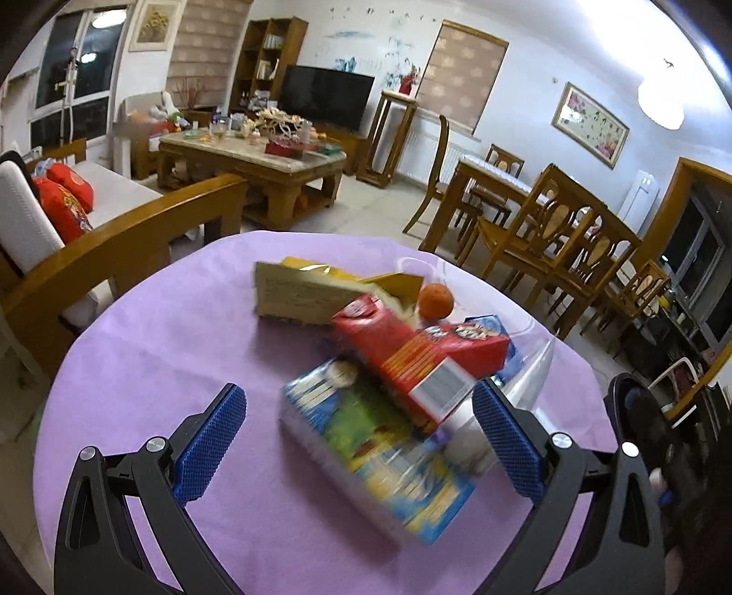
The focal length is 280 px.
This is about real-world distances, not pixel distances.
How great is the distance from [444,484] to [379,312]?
107 mm

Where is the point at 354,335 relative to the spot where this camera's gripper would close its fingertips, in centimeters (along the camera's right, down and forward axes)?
(-0.3, -1.9, 3.0)

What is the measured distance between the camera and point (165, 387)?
146 millimetres

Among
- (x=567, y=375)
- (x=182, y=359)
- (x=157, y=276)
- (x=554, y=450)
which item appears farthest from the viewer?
(x=567, y=375)

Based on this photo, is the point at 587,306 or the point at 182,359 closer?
the point at 182,359

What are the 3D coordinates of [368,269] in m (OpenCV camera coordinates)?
(0.008, -0.040, 0.297)

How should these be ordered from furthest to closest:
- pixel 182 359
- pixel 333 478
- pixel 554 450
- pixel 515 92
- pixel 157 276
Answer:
pixel 515 92
pixel 157 276
pixel 182 359
pixel 333 478
pixel 554 450

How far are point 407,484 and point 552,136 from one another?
12.190 ft

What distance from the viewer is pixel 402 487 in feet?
0.385

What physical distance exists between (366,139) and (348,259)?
9.997 feet

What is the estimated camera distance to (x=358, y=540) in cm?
11.6

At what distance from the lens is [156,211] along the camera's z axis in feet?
1.770

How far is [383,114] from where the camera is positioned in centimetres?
266.7

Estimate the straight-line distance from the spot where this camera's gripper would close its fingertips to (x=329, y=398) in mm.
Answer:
26

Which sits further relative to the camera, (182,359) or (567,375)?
(567,375)

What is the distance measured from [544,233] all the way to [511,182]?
463 mm

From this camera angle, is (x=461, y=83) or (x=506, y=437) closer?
(x=506, y=437)

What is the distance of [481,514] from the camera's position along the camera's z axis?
13.9 cm

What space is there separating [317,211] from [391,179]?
162.5 cm

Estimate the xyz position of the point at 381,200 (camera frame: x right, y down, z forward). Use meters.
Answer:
(0.210, -1.048, 2.635)

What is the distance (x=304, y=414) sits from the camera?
13.7 centimetres

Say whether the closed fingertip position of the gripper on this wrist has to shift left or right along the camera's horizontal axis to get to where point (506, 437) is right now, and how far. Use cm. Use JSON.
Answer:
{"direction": "right", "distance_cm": 4.9}

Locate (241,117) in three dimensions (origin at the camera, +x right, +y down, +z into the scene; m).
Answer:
(-0.931, -1.486, 1.714)

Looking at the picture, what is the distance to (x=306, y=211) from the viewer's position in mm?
1817

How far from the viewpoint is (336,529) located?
0.388ft

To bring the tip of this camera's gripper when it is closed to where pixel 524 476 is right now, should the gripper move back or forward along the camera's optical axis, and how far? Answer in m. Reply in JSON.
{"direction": "back", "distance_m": 0.069}

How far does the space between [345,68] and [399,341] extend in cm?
392.7
